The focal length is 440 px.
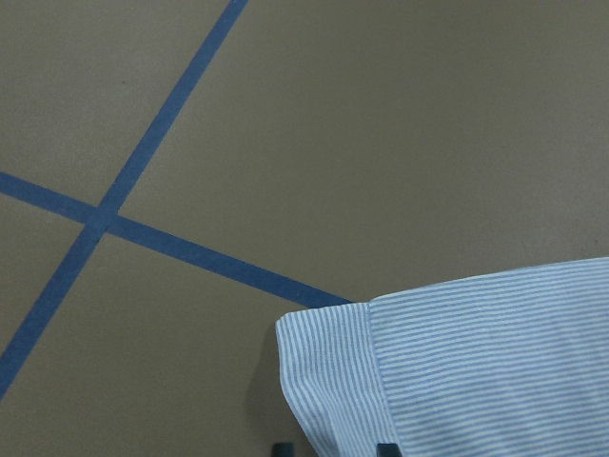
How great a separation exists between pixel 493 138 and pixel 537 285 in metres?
0.088

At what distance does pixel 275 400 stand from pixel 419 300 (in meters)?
0.079

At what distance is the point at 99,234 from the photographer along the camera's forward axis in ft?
0.675

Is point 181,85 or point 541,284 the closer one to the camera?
point 541,284

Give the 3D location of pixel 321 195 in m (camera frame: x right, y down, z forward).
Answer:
(0.008, -0.018, 0.227)

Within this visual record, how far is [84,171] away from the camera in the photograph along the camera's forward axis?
0.719 ft

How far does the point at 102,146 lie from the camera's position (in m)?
0.226

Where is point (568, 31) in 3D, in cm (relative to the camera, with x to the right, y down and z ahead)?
(18.0, -13.6, 30.1)

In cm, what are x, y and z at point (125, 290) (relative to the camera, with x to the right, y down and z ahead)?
(-8.0, 2.6, 19.6)

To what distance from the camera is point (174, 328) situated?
191 millimetres

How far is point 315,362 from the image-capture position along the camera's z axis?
0.183 meters

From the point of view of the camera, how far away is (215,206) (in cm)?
21.8

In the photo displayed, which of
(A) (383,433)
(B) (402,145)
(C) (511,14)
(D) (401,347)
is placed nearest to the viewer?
(A) (383,433)

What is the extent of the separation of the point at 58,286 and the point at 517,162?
242mm

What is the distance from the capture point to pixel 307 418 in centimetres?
16.8

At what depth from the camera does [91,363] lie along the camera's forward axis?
0.598ft

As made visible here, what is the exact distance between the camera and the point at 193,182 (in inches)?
8.76

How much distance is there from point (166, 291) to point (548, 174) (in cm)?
21.2

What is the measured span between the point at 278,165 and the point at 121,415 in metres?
0.135

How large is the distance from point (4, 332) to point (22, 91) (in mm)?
130

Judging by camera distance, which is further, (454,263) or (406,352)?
(454,263)

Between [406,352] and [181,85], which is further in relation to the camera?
[181,85]

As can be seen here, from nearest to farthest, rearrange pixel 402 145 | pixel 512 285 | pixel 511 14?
pixel 512 285
pixel 402 145
pixel 511 14
